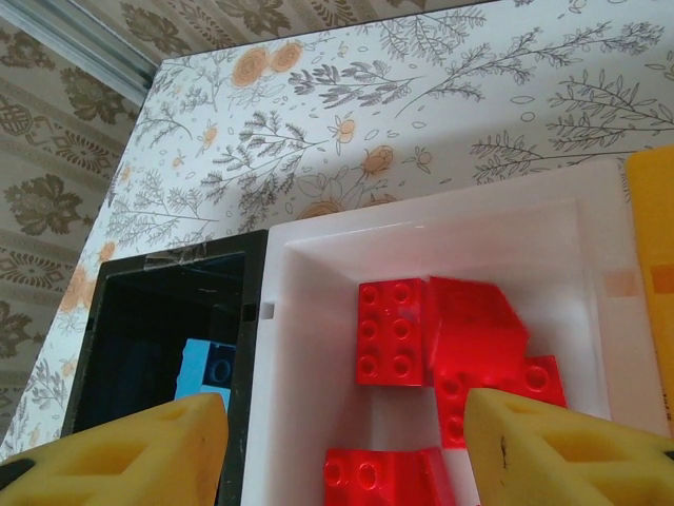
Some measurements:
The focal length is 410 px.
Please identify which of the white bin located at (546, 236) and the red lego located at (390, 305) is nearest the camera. the white bin
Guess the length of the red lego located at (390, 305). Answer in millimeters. 47 millimeters
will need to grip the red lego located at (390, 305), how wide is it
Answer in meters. 0.029 meters
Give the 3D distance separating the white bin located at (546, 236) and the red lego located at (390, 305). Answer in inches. 3.1 inches
